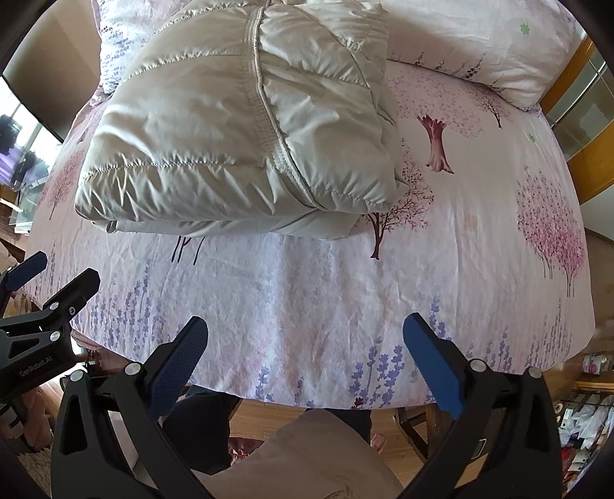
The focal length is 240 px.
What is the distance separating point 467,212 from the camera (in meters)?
0.215

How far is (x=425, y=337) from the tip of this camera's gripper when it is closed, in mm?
66

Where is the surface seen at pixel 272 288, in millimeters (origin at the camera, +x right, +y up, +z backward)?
(-28, -34, -202)

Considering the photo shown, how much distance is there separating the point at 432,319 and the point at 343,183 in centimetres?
15.0

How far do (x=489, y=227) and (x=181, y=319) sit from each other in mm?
341

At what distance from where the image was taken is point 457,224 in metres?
0.211

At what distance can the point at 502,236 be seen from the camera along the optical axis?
8.05 inches

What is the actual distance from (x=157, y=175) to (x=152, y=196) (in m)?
0.013

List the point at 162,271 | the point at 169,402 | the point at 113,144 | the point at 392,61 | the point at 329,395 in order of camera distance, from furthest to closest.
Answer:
the point at 392,61 > the point at 162,271 > the point at 329,395 > the point at 113,144 > the point at 169,402

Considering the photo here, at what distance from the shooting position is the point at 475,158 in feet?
0.771

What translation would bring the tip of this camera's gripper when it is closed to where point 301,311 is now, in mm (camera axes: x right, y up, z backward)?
(-3, -15, -67)

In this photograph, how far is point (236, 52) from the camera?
118 mm

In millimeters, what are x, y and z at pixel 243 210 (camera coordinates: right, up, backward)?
(-37, 24, -139)

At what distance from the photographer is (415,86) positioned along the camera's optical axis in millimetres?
272

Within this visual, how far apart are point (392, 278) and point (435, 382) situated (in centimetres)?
13.4

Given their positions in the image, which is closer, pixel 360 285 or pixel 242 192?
pixel 242 192

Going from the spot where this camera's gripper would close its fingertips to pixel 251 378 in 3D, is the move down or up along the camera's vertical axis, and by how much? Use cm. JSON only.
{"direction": "down", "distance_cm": 7.6}

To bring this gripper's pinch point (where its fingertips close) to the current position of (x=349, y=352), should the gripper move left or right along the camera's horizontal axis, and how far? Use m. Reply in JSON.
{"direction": "right", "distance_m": 0.037}

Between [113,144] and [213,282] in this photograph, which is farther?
[213,282]

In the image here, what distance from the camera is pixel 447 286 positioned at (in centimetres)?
19.5

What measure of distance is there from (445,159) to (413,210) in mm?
94

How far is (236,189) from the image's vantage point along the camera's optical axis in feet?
0.419

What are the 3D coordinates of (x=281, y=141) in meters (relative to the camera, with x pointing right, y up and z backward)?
(-0.013, 0.063, -0.128)

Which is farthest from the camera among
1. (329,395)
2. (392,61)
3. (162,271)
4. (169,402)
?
(392,61)

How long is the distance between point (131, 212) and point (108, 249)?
0.580 feet

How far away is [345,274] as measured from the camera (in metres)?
0.203

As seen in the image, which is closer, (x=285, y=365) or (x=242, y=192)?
(x=242, y=192)
